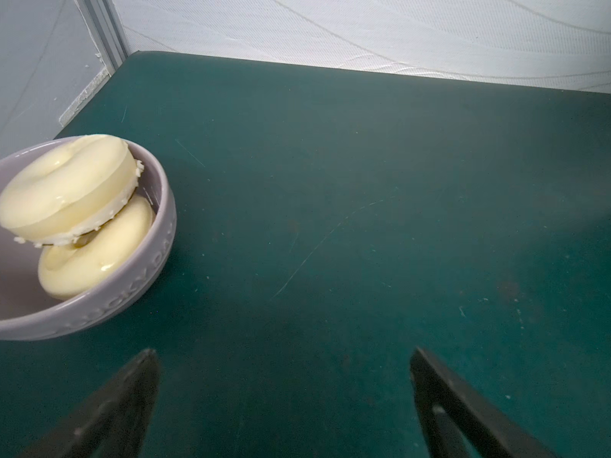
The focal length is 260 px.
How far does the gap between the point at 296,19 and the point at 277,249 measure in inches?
11.79

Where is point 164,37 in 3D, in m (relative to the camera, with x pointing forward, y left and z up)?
(0.344, 0.202, 0.257)

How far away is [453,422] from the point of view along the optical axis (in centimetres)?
8.2

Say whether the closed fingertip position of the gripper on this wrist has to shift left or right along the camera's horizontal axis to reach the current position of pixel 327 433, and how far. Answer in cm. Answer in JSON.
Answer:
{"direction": "right", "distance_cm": 1.9}

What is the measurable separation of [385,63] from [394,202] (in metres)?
0.239

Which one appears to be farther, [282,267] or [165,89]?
[165,89]

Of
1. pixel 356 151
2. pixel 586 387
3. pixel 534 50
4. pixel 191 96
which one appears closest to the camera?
pixel 586 387

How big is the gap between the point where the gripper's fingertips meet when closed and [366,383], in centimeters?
7.8

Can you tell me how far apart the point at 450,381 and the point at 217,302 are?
133 mm

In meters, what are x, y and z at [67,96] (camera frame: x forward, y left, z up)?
(0.297, 0.305, 0.159)

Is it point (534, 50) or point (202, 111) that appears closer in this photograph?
point (202, 111)

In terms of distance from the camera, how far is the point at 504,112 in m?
0.328

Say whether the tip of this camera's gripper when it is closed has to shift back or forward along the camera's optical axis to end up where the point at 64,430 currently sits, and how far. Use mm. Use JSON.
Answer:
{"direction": "back", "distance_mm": 39}

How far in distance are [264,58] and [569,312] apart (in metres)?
0.407

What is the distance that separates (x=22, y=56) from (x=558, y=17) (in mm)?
615

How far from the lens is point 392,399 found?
5.90 inches

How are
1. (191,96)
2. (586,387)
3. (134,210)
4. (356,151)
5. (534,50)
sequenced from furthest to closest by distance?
(534,50) → (191,96) → (356,151) → (586,387) → (134,210)

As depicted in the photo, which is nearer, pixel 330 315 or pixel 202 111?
pixel 330 315

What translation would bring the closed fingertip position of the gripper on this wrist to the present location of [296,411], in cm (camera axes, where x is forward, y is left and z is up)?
(4.5, -0.3, -4.4)

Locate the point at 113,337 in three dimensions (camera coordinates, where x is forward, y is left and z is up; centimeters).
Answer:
(14.9, 11.7, -6.2)

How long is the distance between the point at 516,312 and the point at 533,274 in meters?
0.037

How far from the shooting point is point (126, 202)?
13.4 centimetres

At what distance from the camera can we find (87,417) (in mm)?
62

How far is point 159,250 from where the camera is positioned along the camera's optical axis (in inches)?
5.04

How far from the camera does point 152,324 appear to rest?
156 millimetres

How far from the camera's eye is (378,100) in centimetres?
32.0

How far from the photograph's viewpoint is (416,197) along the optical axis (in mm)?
236
